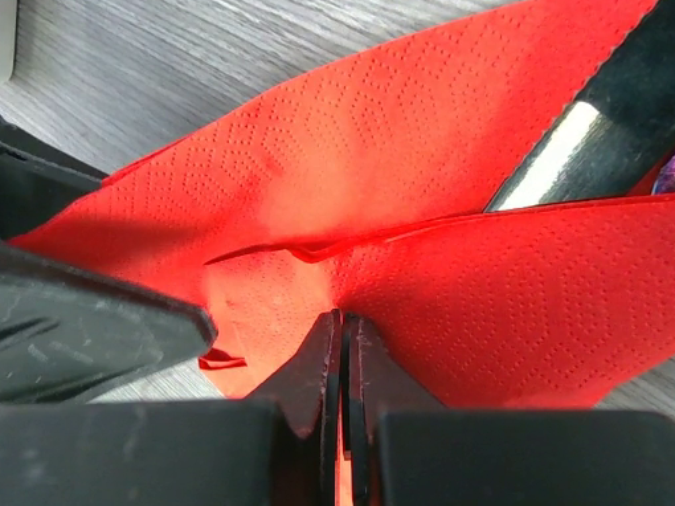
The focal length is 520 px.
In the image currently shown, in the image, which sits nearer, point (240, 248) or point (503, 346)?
point (503, 346)

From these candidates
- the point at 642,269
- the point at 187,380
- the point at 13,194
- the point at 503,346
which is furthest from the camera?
the point at 187,380

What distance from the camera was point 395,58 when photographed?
11.2 cm

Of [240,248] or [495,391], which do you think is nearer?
[495,391]

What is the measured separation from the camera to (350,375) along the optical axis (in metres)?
0.097

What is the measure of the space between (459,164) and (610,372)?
5.4 centimetres

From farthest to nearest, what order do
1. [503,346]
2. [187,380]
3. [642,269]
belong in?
[187,380] → [503,346] → [642,269]

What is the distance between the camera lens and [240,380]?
7.42 inches

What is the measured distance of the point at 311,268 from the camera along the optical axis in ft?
0.475

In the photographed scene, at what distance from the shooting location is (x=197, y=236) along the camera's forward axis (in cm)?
15.9

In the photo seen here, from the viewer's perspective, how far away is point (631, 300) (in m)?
0.097

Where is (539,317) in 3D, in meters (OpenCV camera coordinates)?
(0.043, 0.014, 0.109)

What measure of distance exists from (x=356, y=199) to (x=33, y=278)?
3.02 inches

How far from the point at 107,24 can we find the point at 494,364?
167 millimetres

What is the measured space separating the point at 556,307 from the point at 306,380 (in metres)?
0.054

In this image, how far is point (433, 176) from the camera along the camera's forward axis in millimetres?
118

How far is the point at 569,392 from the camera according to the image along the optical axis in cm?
10.9

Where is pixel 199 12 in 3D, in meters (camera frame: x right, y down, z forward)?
(-0.040, -0.069, 0.152)

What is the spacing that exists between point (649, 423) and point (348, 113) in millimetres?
102

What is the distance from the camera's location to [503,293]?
0.370 ft

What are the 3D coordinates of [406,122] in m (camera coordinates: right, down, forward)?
(0.016, -0.029, 0.117)

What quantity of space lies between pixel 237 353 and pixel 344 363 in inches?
3.43

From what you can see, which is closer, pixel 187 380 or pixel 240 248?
pixel 240 248
